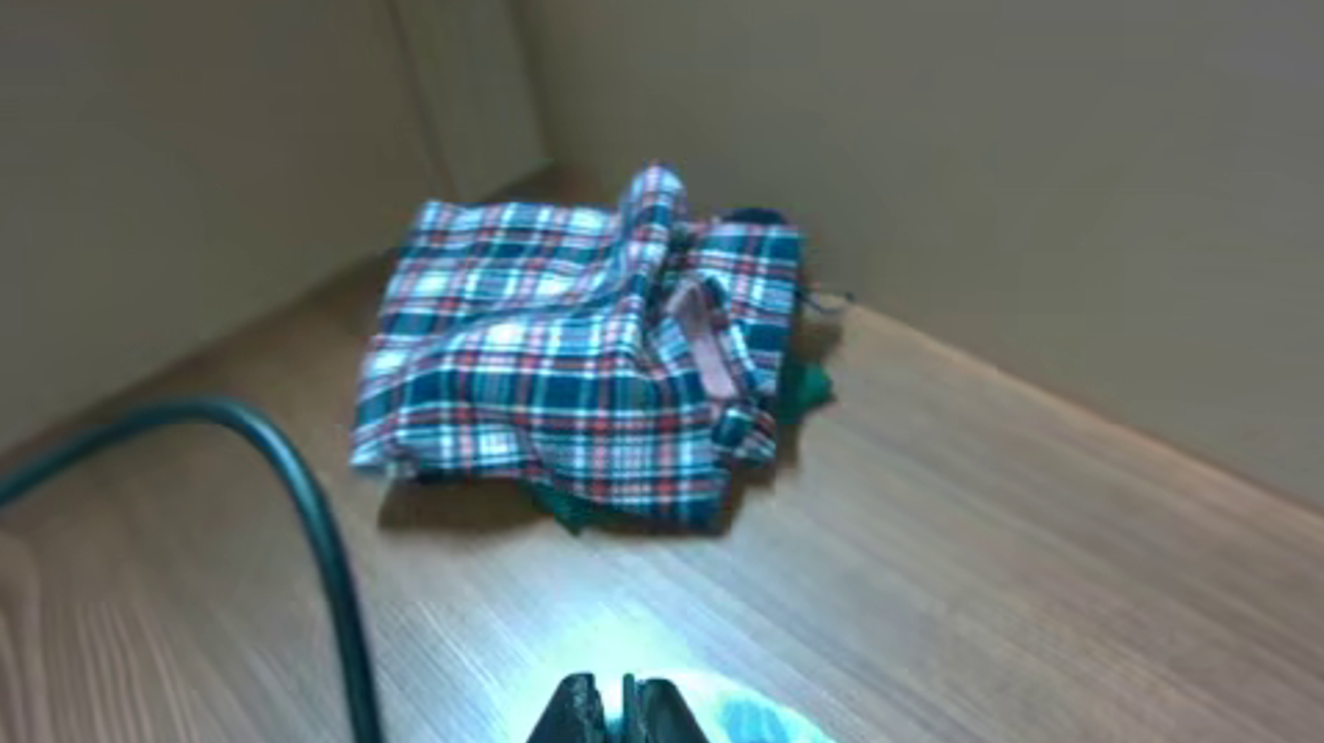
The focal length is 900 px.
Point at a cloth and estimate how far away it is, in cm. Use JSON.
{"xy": [560, 311], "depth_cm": 55.7}
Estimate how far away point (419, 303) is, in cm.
60.9
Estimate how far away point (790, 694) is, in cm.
43.7
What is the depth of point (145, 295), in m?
0.735
